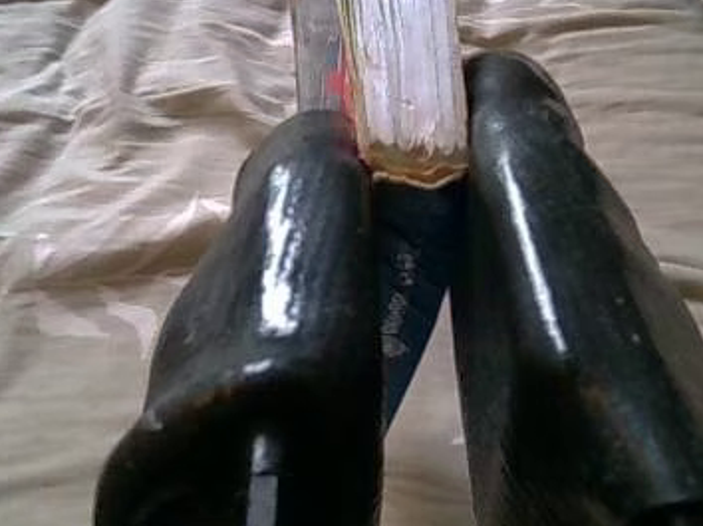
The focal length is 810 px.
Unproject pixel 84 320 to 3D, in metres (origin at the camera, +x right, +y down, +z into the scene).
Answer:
(-0.129, 0.028, 0.390)

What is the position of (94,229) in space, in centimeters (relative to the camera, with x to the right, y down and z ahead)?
(-13.5, -1.8, 42.2)

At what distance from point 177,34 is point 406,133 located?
0.481 metres

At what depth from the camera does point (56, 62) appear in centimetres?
51.8

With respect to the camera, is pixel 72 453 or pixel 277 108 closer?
pixel 72 453

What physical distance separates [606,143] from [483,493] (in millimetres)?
385

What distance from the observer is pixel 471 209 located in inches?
2.97

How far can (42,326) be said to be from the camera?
1.280ft

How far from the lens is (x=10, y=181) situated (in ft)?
1.487

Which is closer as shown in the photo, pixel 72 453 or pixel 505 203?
pixel 505 203

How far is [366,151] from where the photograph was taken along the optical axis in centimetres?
7.8

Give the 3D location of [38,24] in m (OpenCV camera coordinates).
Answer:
(-0.214, -0.163, 0.546)

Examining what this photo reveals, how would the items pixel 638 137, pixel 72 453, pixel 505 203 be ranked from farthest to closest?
pixel 638 137, pixel 72 453, pixel 505 203

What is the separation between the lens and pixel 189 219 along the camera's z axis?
1.365 ft

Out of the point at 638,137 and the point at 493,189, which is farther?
the point at 638,137

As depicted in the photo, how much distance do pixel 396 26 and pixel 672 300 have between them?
0.126 ft

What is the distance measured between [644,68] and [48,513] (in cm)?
39.6

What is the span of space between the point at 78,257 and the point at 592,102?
29.9 cm

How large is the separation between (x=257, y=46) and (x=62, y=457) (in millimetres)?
285

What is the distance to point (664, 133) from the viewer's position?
0.432 meters

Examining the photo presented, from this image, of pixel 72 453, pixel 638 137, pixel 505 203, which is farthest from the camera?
pixel 638 137

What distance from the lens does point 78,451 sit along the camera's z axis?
13.74 inches

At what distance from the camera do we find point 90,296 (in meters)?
0.398
